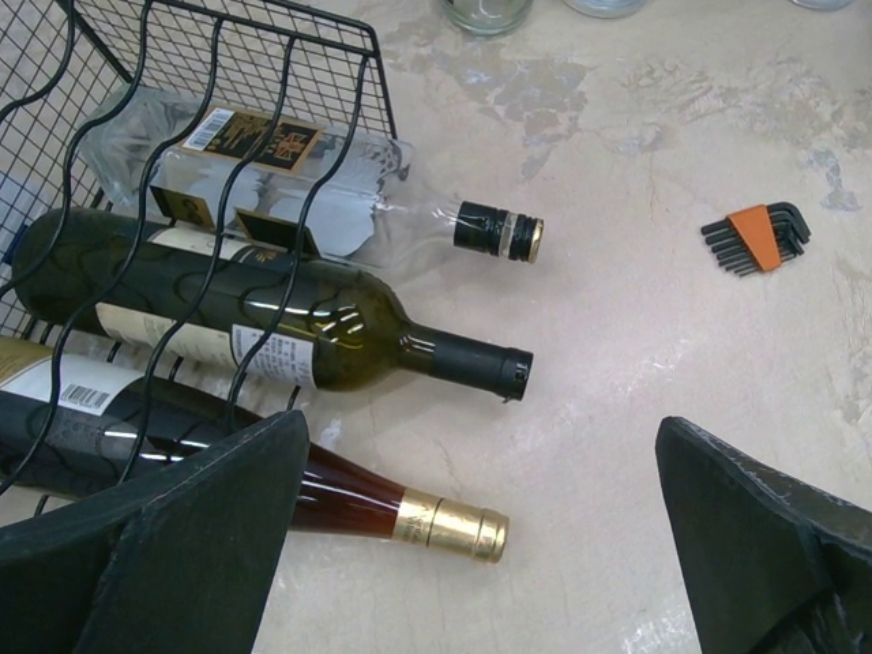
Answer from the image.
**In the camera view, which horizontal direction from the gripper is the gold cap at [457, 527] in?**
left

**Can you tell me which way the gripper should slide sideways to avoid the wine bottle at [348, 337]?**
right

